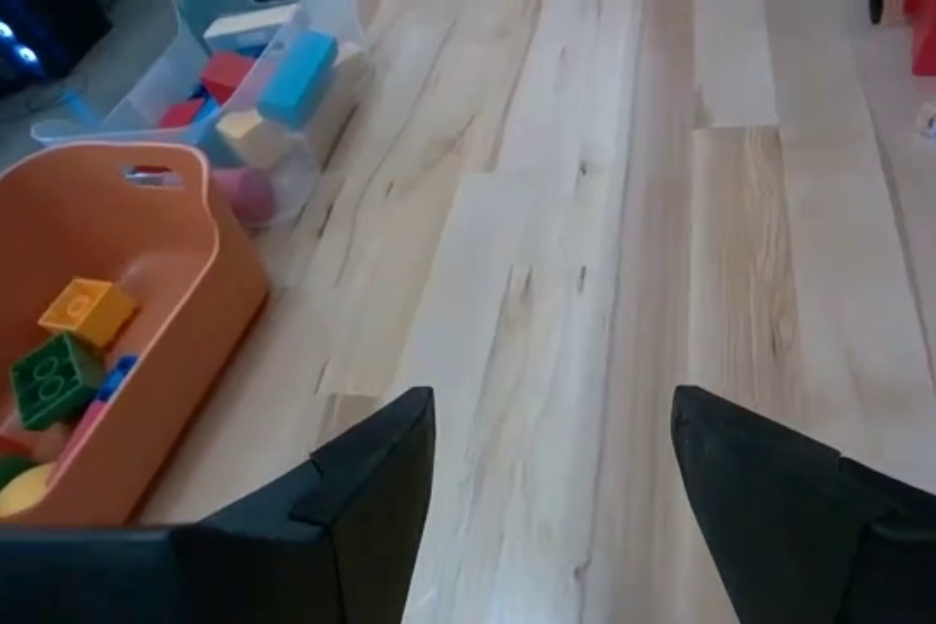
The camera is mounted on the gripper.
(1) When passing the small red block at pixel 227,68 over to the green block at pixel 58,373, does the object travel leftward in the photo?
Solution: Yes
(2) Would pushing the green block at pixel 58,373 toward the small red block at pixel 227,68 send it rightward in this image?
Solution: Yes
